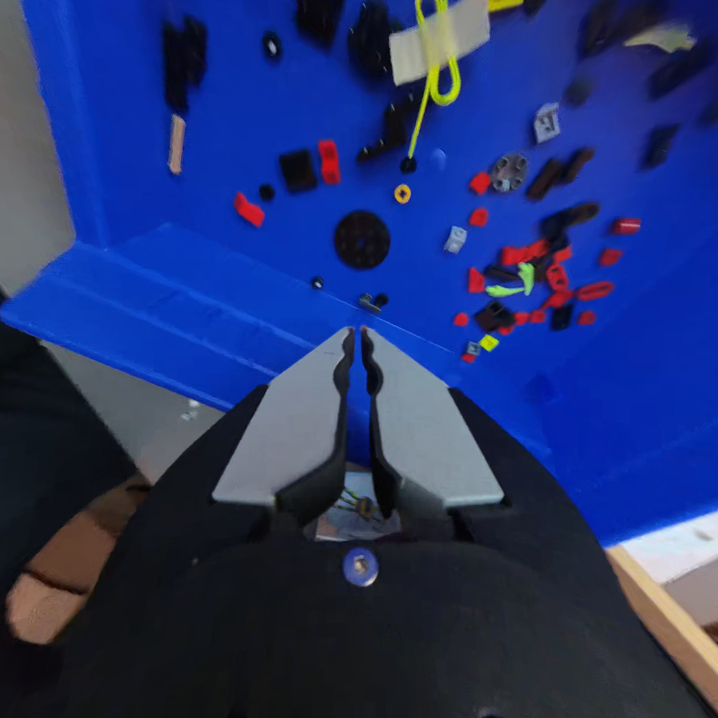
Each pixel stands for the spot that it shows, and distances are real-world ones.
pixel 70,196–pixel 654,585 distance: 33.3 cm
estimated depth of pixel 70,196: 13.7 cm
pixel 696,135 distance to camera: 12.6 cm
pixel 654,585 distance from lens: 14.7 cm
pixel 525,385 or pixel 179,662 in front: pixel 179,662
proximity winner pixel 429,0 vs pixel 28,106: pixel 429,0
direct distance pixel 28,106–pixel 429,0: 21.4 cm
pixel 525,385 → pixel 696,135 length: 14.5 cm
